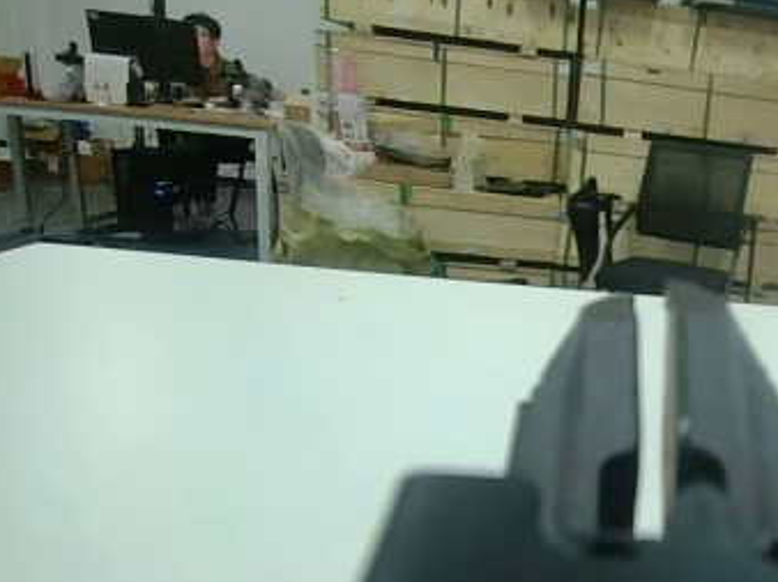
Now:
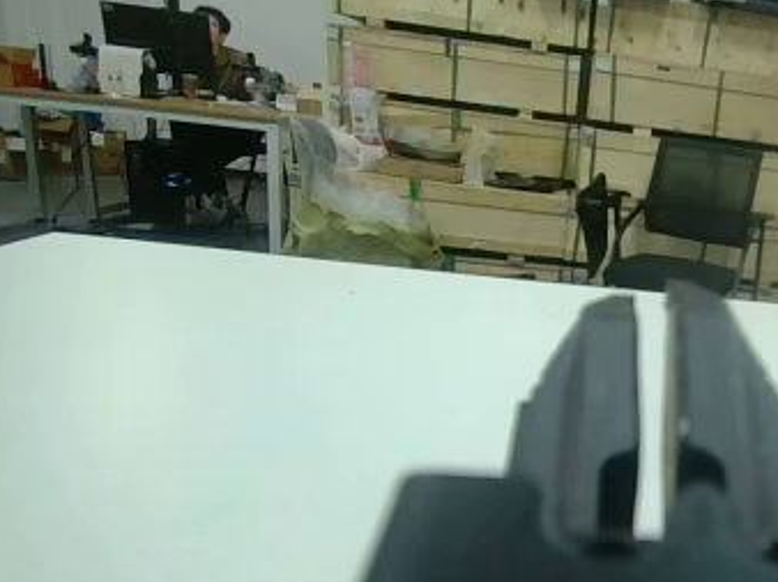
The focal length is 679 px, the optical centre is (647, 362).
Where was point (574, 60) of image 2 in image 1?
[563, 64]
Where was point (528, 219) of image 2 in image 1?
[519, 224]
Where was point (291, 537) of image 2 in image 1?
[281, 550]
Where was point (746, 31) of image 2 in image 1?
[735, 33]
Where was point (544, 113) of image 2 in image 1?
[534, 118]
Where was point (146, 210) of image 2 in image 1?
[133, 219]
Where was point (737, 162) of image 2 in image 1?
[728, 164]
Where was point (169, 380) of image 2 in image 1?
[156, 392]
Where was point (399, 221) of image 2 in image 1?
[389, 227]
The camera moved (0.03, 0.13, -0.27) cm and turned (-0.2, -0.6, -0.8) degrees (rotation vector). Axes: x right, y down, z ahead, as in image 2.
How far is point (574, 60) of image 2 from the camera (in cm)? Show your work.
Same point in image 1: (563, 64)
Lens distortion: small
Without the rotation = (563, 64) rotated by (0.2, 0.6, 0.8) degrees = (574, 60)
Disparity in x = 574 − 574 = 0 px, too small to triangulate
Depth ≈ 265.0 cm
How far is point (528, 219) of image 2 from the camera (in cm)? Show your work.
Same point in image 1: (519, 224)
Lens distortion: small
Without the rotation = (519, 224) rotated by (0.2, 0.6, 0.8) degrees = (528, 220)
Disparity in y = 220 − 219 = 1 px, too small to triangulate
Depth ≈ 260.1 cm
